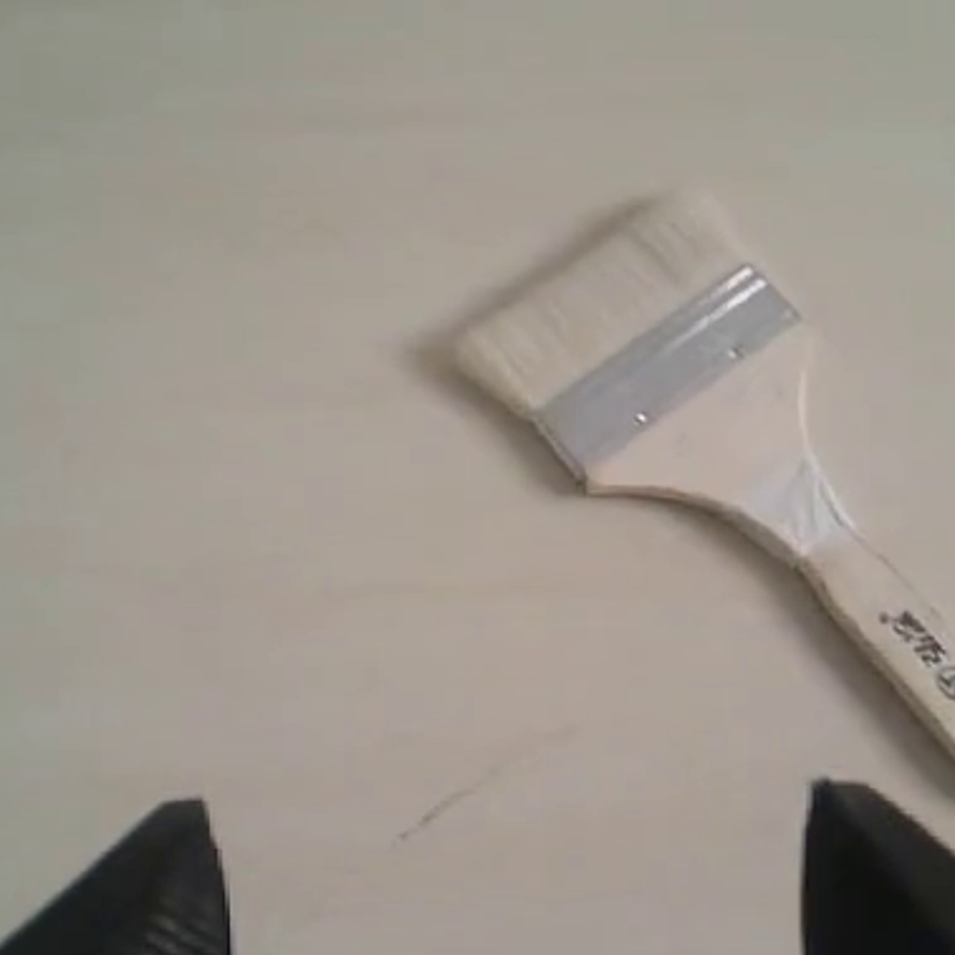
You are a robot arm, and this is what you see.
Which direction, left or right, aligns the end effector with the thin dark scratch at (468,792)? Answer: left
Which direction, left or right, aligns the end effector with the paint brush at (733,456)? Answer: right
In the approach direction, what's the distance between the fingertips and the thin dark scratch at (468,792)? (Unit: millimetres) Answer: ~236 mm
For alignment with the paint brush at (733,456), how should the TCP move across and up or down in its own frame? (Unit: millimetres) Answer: right by 76 mm; down by 44 mm
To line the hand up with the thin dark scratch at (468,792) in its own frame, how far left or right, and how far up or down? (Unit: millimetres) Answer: left by 12 mm; down by 135 mm
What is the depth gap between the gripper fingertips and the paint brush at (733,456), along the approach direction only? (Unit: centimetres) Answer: ~29.7 cm
